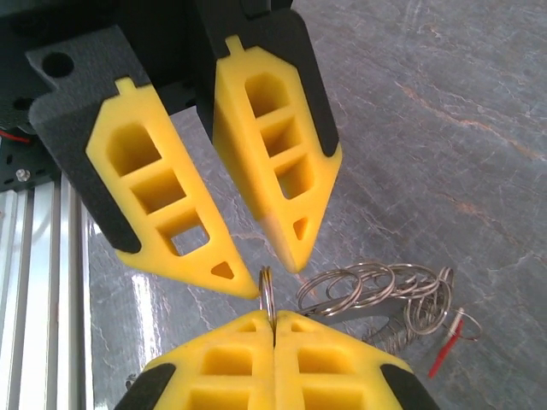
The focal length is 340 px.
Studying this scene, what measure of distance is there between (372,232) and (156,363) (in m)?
0.270

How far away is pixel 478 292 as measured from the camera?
0.274 meters

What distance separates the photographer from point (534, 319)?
0.851ft

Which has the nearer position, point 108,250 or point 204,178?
point 108,250

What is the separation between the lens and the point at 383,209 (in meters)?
0.322

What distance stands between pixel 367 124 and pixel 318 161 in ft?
1.012

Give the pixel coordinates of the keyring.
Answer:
(376, 293)

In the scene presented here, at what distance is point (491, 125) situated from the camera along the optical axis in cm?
36.5

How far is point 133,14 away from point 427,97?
0.387 meters

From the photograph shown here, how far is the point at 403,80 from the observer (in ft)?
1.355

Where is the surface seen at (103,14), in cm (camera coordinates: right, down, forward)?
(-4.1, -4.4, 7.8)

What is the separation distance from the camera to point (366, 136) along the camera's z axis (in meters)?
0.372

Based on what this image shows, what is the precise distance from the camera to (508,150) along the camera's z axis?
345 millimetres

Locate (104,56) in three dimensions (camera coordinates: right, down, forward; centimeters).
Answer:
(-4.0, -3.4, 7.7)

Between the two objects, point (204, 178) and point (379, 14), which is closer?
point (204, 178)

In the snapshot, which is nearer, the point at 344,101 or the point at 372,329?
the point at 372,329

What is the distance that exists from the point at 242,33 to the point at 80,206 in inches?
13.55

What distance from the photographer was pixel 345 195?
33.4cm
